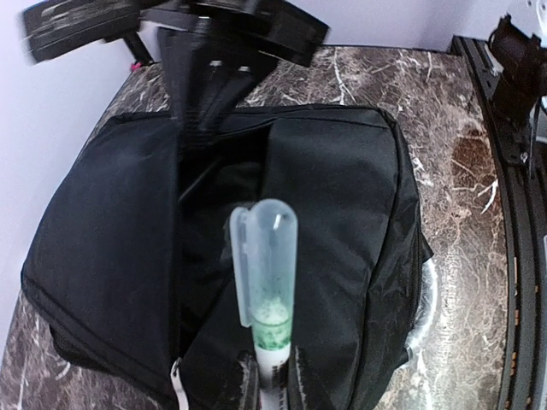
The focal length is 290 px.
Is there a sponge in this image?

no

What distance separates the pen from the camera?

~6.9 centimetres

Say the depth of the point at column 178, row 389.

~16.2 centimetres

